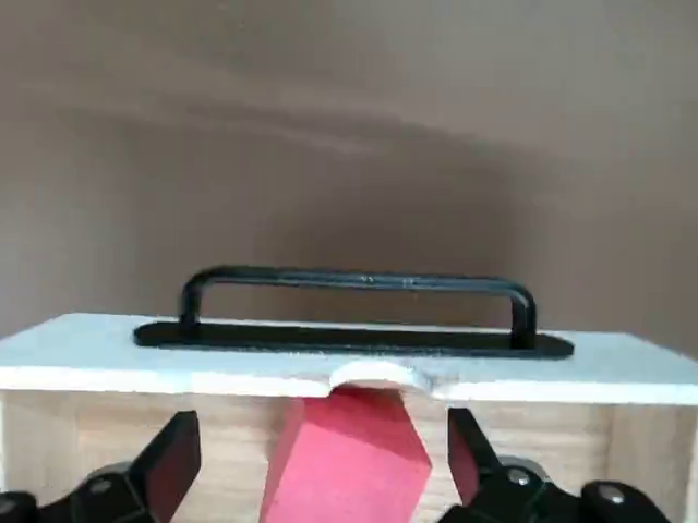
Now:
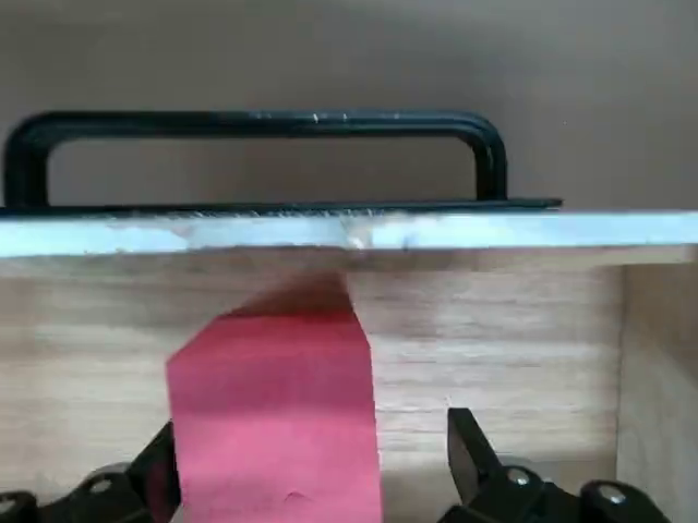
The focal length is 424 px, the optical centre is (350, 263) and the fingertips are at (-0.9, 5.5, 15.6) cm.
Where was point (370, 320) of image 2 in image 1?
[416, 409]
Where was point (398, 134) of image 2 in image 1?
[465, 292]
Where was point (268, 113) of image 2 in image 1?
[371, 278]
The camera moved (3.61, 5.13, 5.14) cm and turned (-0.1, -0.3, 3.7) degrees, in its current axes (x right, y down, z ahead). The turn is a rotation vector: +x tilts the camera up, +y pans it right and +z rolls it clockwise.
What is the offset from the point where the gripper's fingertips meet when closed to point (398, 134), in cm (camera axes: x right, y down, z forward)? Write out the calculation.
In image 1: (465, 292)
Lens distortion: small
Without the rotation = (465, 292) rotated by (0.1, 0.3, -3.7) degrees = (469, 284)
Parallax in y = 284 - 134 = 150 px
Pixels from centre = 284 - 263 = 21 px
Depth = (focal length * move down - pixels from centre * move ahead) / parallax = (424 * 5.13 - 21 * 5.14) / 150 = (2175.12 - 107.94) / 150 = 2067.18 / 150 = 13.8 cm
Right of the camera = (x - centre x) * depth / focal length = (398 - 350) * 13.8 / 424 = 1.6 cm
Down from the camera = (y - centre y) * depth / focal length = (134 - 263) * 13.8 / 424 = -4.2 cm
Offset = (right, down, depth) - fingertips = (1.6, -4.2, 13.8) - (-0.9, 5.5, 15.6) = (2.5, -9.7, -1.8) cm
Would the fingertips close on that exact spot? no
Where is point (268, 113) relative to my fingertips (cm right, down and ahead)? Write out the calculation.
In image 1: (371, 278)
Lens distortion: small
Without the rotation = (371, 278) rotated by (0.1, 0.3, -3.7) degrees = (374, 276)
Parallax in y = 276 - 113 = 163 px
Pixels from centre = 276 - 263 = 13 px
Depth = (focal length * move down - pixels from centre * move ahead) / parallax = (424 * 5.13 - 13 * 5.14) / 163 = (2175.12 - 66.82) / 163 = 2108.3 / 163 = 12.9 cm
Right of the camera = (x - centre x) * depth / focal length = (268 - 350) * 12.9 / 424 = -2.5 cm
Down from the camera = (y - centre y) * depth / focal length = (113 - 263) * 12.9 / 424 = -4.6 cm
Offset = (right, down, depth) - fingertips = (-2.5, -4.6, 12.9) - (-0.9, 5.5, 15.6) = (-1.6, -10.1, -2.7) cm
Would the fingertips close on that exact spot? no
